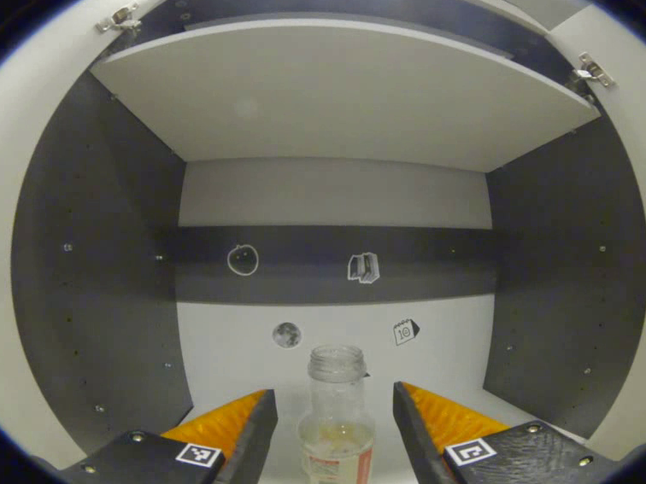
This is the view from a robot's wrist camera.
If I'm looking through this camera, how far away is the spot at (391,368)? Measure in centimeters. Digits only. Answer: 36.7
Please give distance of the spot at (257,364) from the spot at (367,136). Measure in centimeters. Digits only. Answer: 38.6
What's the depth to the spot at (182,411)? Measure in centimeters. Digits only. Answer: 29.4
Can you tell how far the spot at (340,429) is from the camera? Measure in centimeters. Digits only. Answer: 15.3
Depth to the spot at (367,136), please. Measure in centimeters. Digits only. Answer: 32.0
how far the spot at (340,429) from the spot at (391,368)
Measure in centimeters. Digits only. Answer: 24.2
Is the spot at (257,364) less than 18 centimeters out from the lens? Answer: no
Find the depth of the spot at (241,268). Measure in centimeters. Digits only. Answer: 36.7
